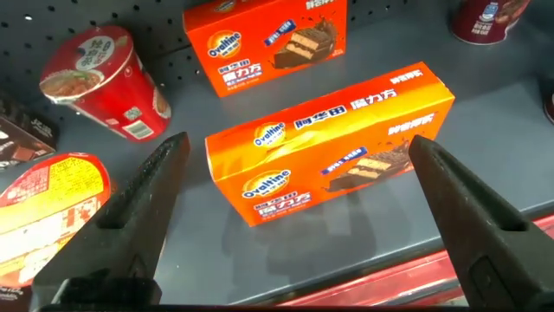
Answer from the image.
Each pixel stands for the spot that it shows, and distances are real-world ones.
the spot at pixel [388, 298] → the spot at pixel [44, 195] length:
29 cm
the spot at pixel [458, 48] depth estimate:
35 cm
depth at the spot at pixel [489, 120]:
29 cm
estimated 3D distance, the spot at pixel [238, 126] to the spot at pixel [458, 48]:
31 cm
farther object (the spot at pixel [238, 126] | the spot at pixel [80, 49]):
the spot at pixel [80, 49]
closest between the spot at pixel [223, 247] and the spot at pixel [44, 195]:
the spot at pixel [44, 195]
the spot at pixel [388, 298] distance to camera:
25 cm
